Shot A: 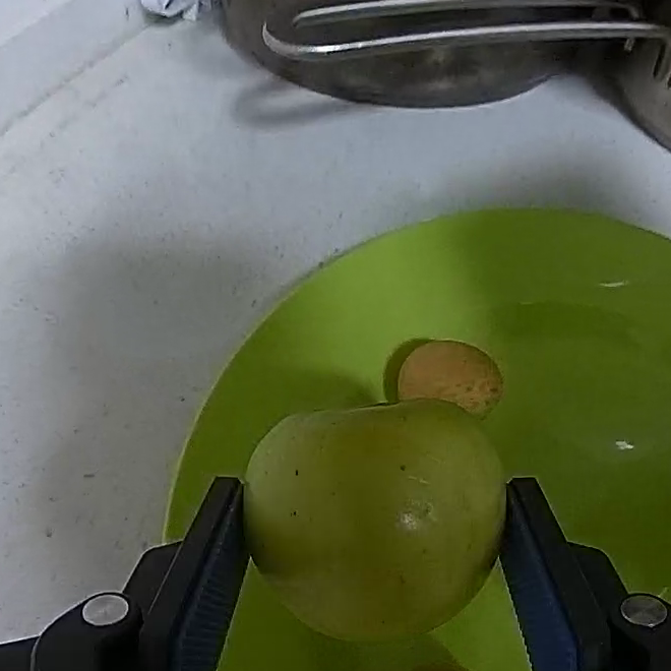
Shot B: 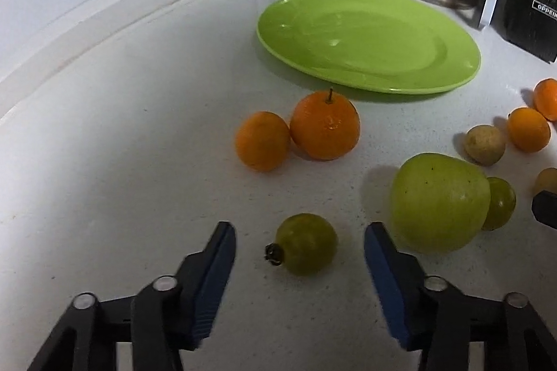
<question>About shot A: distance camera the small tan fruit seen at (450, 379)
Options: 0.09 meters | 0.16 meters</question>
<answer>0.16 meters</answer>
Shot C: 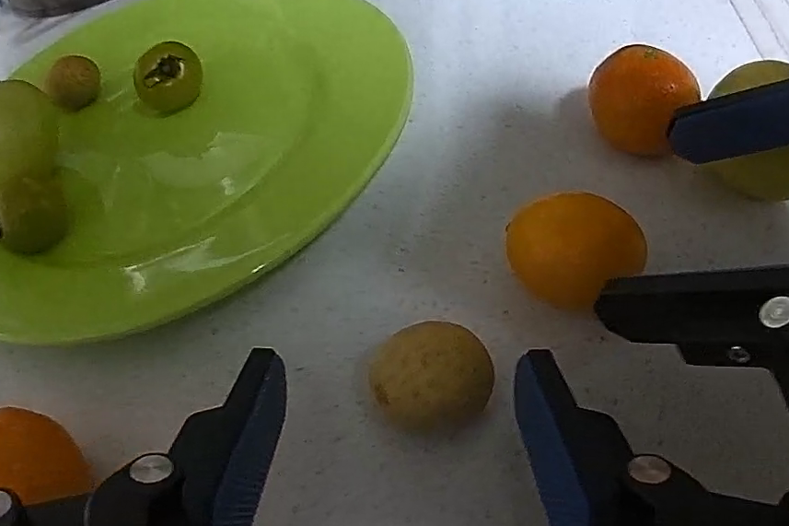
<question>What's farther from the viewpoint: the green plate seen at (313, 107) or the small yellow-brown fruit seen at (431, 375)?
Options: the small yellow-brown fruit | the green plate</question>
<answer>the green plate</answer>
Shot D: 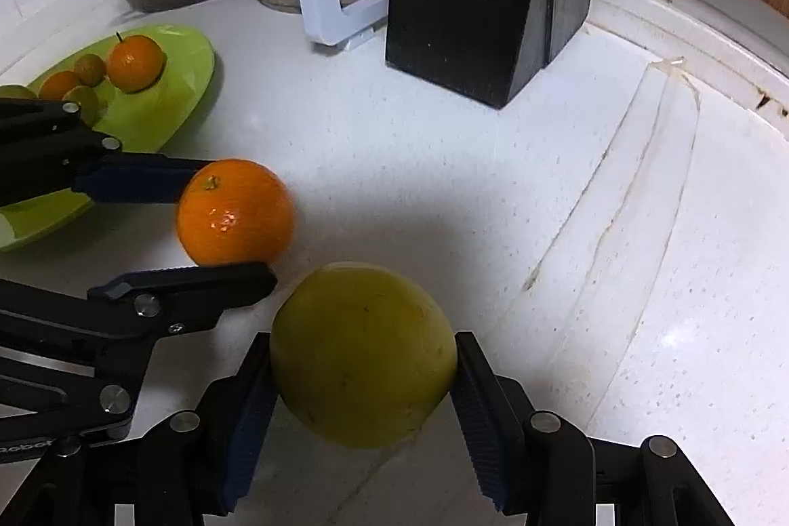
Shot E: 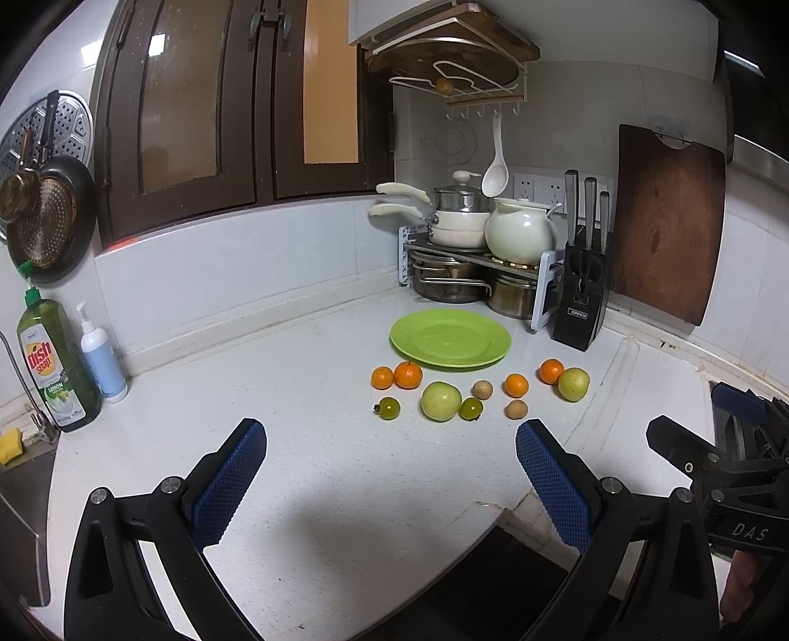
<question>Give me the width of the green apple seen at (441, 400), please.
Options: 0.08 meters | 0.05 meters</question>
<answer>0.05 meters</answer>
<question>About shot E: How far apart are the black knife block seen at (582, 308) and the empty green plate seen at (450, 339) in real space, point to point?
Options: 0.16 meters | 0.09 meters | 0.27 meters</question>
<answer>0.27 meters</answer>
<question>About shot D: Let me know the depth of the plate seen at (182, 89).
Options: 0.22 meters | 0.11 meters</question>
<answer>0.22 meters</answer>
